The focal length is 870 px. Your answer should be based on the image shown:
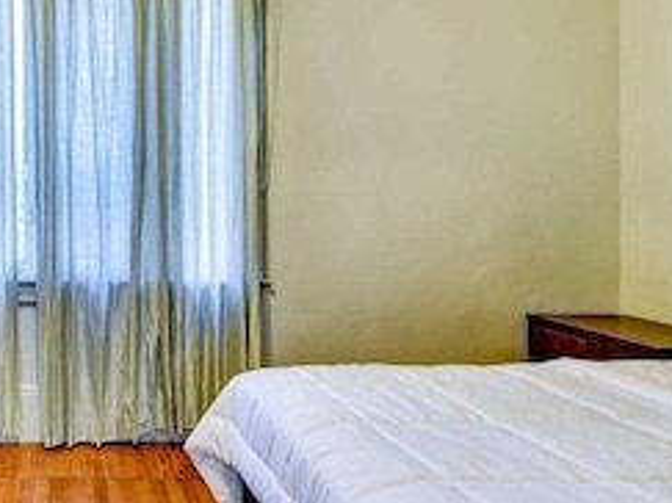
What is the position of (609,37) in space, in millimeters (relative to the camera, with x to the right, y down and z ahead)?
(1237, -1011, 4380)

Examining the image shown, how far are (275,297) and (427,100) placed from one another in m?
1.16

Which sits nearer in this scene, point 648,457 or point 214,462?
point 648,457

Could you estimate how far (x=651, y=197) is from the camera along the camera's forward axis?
426 cm

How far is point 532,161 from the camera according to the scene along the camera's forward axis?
435 centimetres

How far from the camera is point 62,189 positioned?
3.69 m

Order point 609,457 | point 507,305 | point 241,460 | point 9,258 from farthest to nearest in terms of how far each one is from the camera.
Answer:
point 507,305, point 9,258, point 241,460, point 609,457

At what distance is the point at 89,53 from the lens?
3670 mm

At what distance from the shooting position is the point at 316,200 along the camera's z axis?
409 centimetres

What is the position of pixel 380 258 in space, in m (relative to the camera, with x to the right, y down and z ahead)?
(0.19, 0.03, 4.19)

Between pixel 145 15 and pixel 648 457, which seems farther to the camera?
pixel 145 15

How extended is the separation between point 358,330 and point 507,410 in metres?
1.69

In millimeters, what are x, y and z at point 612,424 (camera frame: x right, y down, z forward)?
(667, 427, 2445)

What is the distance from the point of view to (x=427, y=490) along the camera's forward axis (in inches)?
72.0

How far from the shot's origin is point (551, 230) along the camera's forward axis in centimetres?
439

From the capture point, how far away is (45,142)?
3651 millimetres

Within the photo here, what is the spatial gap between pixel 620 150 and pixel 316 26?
1541 mm

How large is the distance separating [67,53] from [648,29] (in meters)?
2.58

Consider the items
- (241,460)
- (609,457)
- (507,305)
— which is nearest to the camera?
(609,457)

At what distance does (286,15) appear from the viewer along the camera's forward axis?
3983 millimetres

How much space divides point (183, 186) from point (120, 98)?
489 millimetres

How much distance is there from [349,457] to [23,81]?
8.04 feet

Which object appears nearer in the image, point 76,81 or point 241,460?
point 241,460
